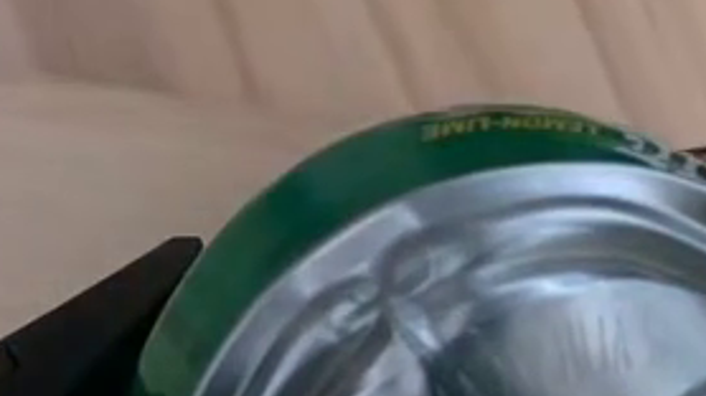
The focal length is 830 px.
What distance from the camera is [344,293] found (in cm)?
6.2

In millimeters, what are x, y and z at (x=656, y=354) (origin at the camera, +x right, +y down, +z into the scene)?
(22, 11, 61)

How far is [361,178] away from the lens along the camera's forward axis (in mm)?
68

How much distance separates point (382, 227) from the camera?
0.206ft

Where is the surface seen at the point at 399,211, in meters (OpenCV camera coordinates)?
(0.004, 0.001, 0.063)

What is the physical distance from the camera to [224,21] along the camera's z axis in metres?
0.220

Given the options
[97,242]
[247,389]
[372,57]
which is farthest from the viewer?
[372,57]

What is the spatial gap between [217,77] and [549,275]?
169mm

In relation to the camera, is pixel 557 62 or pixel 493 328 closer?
pixel 493 328

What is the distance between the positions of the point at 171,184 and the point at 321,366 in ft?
0.386

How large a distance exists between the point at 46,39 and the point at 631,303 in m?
0.191

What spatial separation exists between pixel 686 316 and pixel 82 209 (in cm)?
13.7

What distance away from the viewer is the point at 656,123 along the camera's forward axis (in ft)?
0.749

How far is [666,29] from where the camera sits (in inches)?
9.02

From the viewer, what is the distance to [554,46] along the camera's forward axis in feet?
0.744

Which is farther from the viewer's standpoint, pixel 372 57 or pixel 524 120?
pixel 372 57

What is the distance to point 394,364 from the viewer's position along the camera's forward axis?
0.202 feet

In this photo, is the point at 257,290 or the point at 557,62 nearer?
the point at 257,290

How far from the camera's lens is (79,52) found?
21.7 centimetres

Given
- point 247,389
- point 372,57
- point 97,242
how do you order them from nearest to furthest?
point 247,389 → point 97,242 → point 372,57

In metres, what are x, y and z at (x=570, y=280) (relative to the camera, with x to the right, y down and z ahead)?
(0.016, 0.006, 0.062)

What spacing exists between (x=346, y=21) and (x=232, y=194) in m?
0.072

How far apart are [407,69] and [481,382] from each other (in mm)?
170
